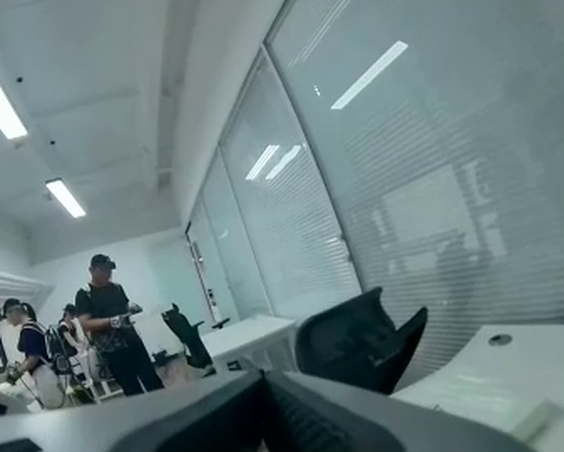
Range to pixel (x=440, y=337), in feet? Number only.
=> 2.6
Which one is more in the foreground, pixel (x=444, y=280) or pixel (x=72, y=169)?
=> pixel (x=444, y=280)
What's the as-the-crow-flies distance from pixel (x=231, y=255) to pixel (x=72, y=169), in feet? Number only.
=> 9.3
